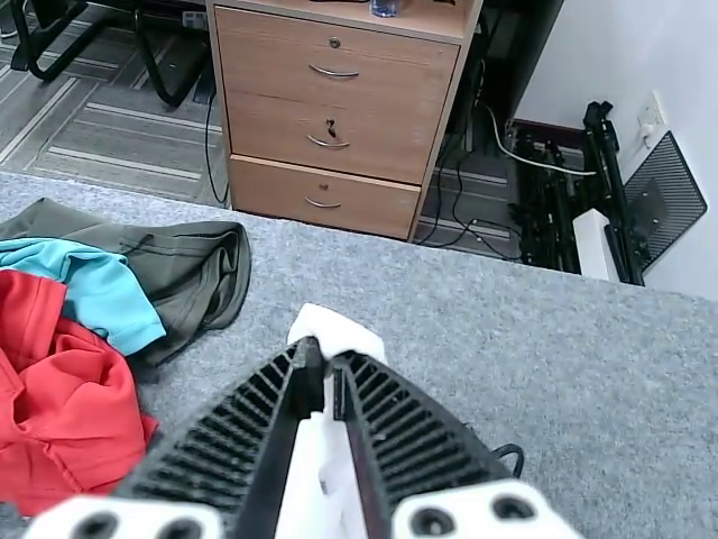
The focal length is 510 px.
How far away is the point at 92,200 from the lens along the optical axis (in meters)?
0.50

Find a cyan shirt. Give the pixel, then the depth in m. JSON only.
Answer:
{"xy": [91, 286], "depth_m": 0.383}

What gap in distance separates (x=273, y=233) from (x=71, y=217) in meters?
0.17

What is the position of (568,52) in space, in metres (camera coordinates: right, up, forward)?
(0.647, 0.613, 1.484)

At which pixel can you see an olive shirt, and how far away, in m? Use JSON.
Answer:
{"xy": [181, 264], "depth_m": 0.439}

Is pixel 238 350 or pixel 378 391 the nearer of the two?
pixel 378 391

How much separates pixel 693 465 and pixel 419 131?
34.26 inches

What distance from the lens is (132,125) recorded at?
1586 mm

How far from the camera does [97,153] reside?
1502mm

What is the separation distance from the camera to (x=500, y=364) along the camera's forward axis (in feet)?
1.44

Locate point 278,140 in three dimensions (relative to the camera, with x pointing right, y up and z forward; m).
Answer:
(-0.157, 0.290, 1.205)

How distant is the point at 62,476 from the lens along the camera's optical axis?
311 millimetres

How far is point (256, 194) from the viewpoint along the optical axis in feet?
4.37

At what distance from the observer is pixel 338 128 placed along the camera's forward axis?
3.782 ft

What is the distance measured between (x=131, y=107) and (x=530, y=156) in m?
1.29

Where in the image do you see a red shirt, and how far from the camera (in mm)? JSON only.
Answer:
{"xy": [56, 393], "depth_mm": 324}

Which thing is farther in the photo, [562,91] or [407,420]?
[562,91]

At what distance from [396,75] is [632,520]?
0.89 m

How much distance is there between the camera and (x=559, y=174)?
1.58m
